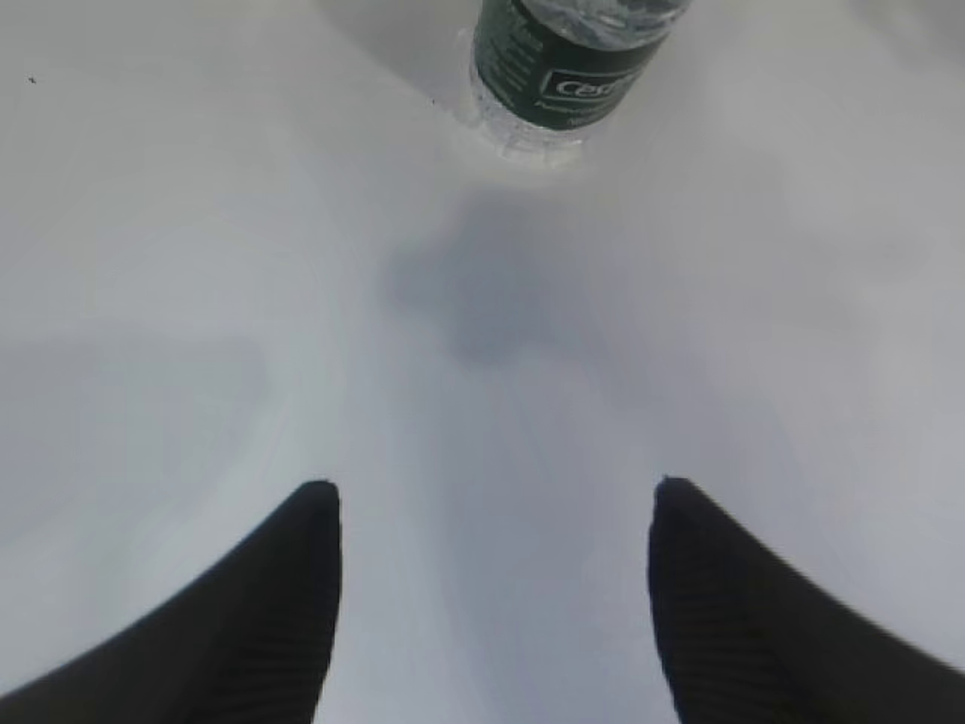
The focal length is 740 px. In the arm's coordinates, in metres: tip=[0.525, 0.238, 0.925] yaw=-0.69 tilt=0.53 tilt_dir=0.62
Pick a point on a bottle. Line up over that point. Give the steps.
Bottle: at (554, 64)
Going straight down, the gripper lands at: (432, 489)
Error right in the picture ~ 0.024 m
Error up in the picture ~ 0.115 m
Picture right, in the arm's axes = (cos(yaw), sin(yaw)) = (cos(-0.69), sin(-0.69)) = (0.771, -0.637)
Picture up, in the arm's axes = (-sin(yaw), cos(yaw)) = (0.637, 0.771)
Move = error right * picture right + error up * picture up = 0.024 * (0.771, -0.637) + 0.115 * (0.637, 0.771) = (0.092, 0.073) m
Goal = tip + move = (0.525, 0.238) + (0.092, 0.073) = (0.617, 0.311) m
Distance to move = sqrt(0.092**2 + 0.073**2) = 0.117 m
Lined up to begin with (within 0.02 m)? 0.117 >= 0.02, so no
